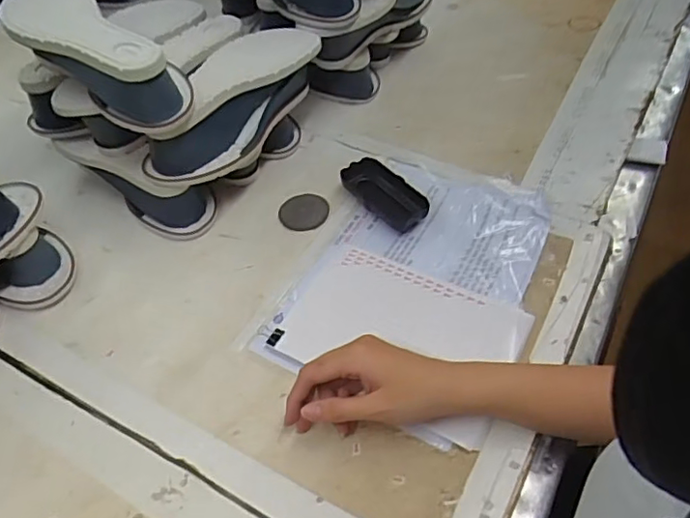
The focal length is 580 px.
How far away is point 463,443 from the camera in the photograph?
0.49m

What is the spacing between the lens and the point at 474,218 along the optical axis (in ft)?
2.07

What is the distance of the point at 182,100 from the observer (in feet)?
1.86

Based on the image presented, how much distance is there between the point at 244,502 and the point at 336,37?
52.0cm

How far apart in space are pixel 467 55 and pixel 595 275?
412 mm

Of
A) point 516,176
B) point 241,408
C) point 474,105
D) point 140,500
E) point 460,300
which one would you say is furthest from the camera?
point 474,105

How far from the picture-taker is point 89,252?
0.65 meters

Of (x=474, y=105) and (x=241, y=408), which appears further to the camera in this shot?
(x=474, y=105)

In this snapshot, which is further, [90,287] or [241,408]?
[90,287]

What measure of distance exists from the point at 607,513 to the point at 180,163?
51.1 cm

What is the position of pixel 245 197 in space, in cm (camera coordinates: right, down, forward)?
(-11.7, -7.2, 68.6)

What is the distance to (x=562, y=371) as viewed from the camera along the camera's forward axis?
0.49 m

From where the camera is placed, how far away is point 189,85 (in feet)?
1.98

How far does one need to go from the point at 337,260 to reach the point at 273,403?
6.68 inches

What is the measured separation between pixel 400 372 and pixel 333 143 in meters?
0.38

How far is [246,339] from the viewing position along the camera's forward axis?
0.56 m

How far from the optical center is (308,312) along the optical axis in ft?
1.88

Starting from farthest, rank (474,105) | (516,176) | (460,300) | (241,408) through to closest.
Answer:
(474,105)
(516,176)
(460,300)
(241,408)

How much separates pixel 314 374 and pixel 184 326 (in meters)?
0.18

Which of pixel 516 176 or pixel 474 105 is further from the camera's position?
pixel 474 105

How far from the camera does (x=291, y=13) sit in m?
0.69

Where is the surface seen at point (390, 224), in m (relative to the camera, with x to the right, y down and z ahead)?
(0.051, -0.038, 0.646)

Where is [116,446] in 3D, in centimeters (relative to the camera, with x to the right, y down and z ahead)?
(-19.7, 16.2, 50.3)
